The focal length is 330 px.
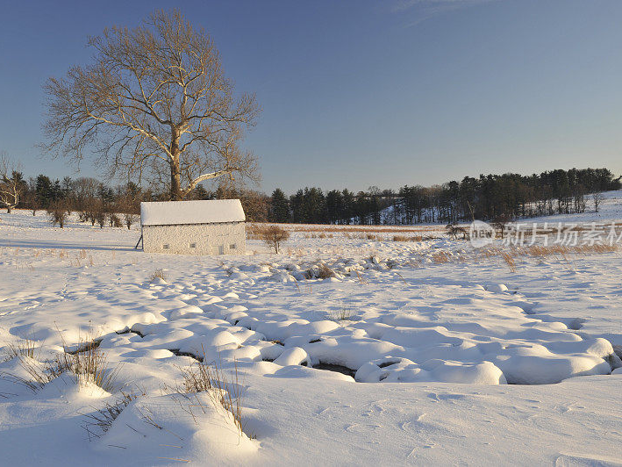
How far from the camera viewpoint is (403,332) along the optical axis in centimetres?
409

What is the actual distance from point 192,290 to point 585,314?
7.08 meters

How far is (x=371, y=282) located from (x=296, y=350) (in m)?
5.09

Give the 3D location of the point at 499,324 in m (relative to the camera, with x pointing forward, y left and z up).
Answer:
(4.23, -2.44, -1.18)

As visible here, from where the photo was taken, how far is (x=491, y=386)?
241cm

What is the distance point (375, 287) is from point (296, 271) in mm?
2975

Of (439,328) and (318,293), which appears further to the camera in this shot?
(318,293)

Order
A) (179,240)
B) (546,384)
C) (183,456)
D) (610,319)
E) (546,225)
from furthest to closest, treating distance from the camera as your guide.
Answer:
(546,225), (179,240), (610,319), (546,384), (183,456)

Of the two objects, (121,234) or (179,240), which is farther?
(121,234)

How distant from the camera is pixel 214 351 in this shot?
3608 millimetres

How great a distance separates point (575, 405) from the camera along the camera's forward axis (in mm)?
1990

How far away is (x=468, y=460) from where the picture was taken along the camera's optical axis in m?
1.48

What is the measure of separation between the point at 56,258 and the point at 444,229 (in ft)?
146

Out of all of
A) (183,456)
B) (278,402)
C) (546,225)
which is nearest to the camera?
(183,456)

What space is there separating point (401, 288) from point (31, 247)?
55.9 ft

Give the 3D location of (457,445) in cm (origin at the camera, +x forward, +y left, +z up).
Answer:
(159, -71, -103)

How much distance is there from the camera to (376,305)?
18.7 ft

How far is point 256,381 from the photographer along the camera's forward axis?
8.66ft

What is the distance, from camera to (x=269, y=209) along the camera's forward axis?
245 feet

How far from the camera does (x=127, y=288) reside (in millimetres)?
7579

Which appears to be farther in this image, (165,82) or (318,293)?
(165,82)

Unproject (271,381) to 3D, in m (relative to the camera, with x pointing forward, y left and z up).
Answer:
(2.64, 0.32, -1.19)

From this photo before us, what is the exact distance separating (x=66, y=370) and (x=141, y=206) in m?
15.4
